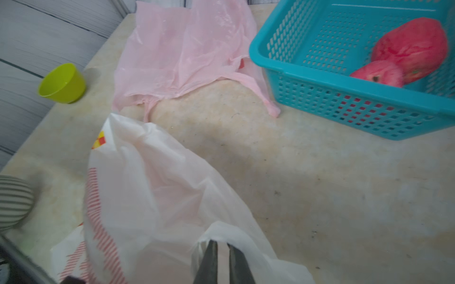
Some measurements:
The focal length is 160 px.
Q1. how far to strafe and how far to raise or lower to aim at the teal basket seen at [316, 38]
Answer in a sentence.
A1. Shift it 18.3 cm right and 13.2 cm up.

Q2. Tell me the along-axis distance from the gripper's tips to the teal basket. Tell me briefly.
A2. 31.9 cm ahead.

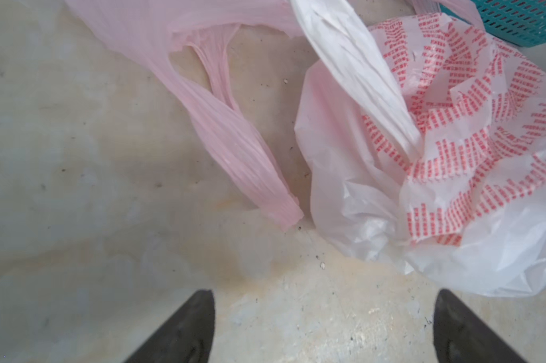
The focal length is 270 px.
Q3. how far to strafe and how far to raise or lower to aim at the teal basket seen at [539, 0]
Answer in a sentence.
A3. Shift it 22.9 cm right and 8.7 cm up.

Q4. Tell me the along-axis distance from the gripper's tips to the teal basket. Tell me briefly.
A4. 24.2 cm ahead.

